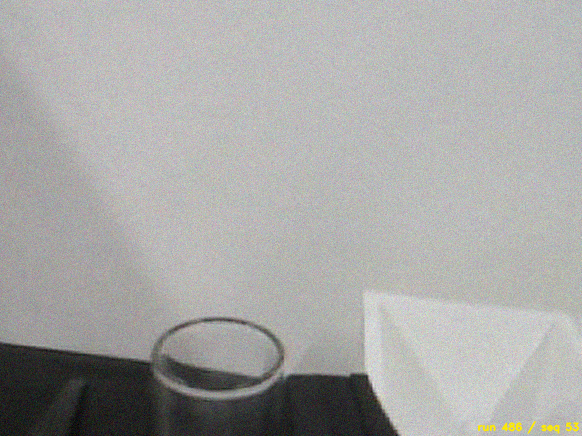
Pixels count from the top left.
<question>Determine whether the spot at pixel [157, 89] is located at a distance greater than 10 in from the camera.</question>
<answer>yep</answer>
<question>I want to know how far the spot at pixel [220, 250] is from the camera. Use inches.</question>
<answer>26.7 in</answer>
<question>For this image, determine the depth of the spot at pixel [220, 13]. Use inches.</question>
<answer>24.6 in</answer>
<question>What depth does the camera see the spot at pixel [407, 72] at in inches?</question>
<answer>24.8 in</answer>
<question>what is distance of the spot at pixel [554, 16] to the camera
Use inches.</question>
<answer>24.1 in</answer>
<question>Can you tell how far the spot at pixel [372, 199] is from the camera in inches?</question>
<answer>25.9 in</answer>
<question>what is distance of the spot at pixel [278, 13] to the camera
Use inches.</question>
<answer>24.5 in</answer>
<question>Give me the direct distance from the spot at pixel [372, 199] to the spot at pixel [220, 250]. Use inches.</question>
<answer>5.5 in</answer>
